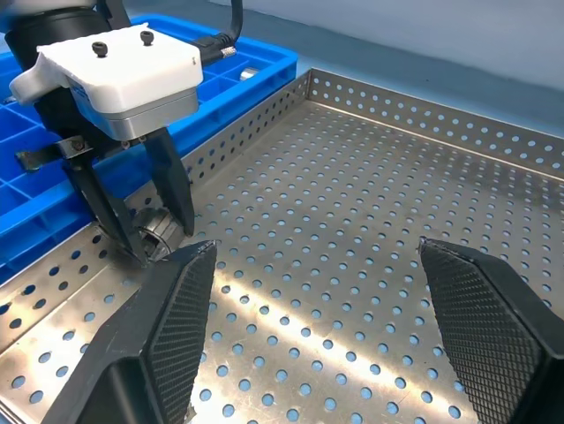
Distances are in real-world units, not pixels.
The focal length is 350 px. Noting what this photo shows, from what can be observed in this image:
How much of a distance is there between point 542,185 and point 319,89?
0.278m

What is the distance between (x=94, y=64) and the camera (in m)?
0.133

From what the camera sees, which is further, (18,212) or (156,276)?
(18,212)

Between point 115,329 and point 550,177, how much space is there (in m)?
0.455

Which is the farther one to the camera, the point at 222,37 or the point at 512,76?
the point at 512,76

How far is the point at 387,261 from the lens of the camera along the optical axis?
0.941 feet

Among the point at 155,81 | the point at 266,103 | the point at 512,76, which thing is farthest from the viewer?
the point at 512,76

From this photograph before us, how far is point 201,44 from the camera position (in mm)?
183

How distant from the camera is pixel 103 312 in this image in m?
0.238

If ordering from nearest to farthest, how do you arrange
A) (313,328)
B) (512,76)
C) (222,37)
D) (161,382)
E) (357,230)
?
1. (161,382)
2. (222,37)
3. (313,328)
4. (357,230)
5. (512,76)

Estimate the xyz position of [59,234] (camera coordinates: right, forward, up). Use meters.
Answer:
(-0.154, 0.238, -0.016)

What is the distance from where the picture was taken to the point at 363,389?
0.216m

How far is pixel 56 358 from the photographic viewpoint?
8.51 inches

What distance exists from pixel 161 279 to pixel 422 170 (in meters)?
0.356

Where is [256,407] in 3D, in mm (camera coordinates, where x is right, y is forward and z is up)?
(-15, 203, -114)

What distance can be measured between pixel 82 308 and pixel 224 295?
0.098 meters

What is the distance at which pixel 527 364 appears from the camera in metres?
0.061

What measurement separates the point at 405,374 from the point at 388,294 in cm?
6.0

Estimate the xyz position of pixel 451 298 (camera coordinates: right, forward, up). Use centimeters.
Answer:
(4.3, 8.8, -2.2)

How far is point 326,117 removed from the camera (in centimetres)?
44.7

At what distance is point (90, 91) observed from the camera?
5.01 inches

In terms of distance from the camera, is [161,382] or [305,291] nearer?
[161,382]

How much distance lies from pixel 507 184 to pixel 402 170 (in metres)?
0.111
